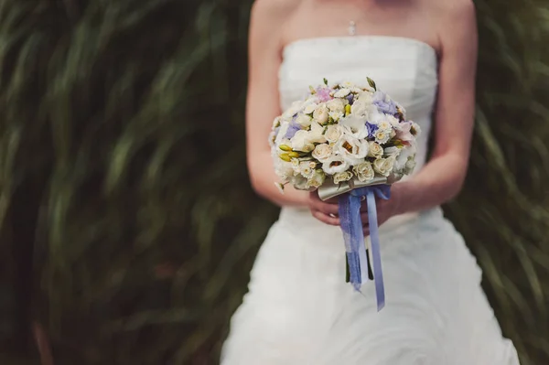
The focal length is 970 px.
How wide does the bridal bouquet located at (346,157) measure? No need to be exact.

22 centimeters

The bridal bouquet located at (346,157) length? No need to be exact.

36 centimeters

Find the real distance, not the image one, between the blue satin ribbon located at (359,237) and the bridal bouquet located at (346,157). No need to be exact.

17 centimeters

